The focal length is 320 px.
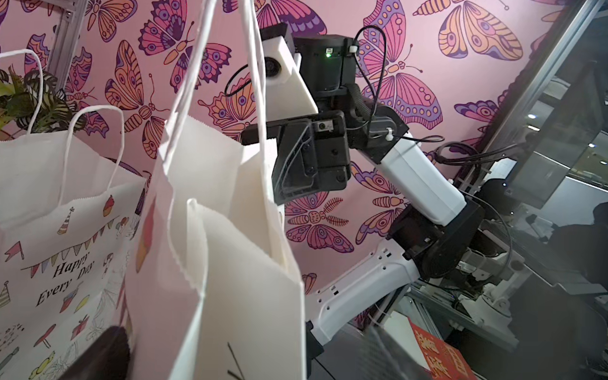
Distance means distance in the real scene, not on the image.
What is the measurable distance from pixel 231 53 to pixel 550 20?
638 millimetres

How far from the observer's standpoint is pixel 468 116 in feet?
2.44

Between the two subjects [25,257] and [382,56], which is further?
[382,56]

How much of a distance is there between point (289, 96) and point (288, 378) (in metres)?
0.24

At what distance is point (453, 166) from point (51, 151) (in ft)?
2.50

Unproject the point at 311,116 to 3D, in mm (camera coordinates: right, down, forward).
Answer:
(5, -67, 310)

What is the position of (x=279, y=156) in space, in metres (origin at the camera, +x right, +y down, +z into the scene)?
(-0.022, -0.027, 0.267)

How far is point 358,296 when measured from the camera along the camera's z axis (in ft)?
1.79

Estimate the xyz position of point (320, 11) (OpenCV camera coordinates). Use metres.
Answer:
(0.032, -0.365, 0.687)

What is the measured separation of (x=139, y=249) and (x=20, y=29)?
0.80 meters

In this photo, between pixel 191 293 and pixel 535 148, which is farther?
pixel 535 148

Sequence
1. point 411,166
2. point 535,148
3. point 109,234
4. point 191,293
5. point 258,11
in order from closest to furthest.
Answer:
1. point 191,293
2. point 109,234
3. point 411,166
4. point 535,148
5. point 258,11

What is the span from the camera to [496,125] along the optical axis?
0.73 metres

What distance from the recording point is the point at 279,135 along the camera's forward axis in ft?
0.93

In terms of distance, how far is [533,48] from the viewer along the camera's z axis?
0.71 metres

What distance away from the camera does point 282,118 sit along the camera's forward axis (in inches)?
12.21

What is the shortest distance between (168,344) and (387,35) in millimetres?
744

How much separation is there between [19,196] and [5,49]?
43.4 centimetres

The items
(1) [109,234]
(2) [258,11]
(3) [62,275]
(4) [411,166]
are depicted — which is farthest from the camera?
(2) [258,11]

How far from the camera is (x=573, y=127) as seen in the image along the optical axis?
0.64 meters

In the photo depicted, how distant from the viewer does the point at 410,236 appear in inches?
21.63

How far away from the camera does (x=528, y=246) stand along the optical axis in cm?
73.6
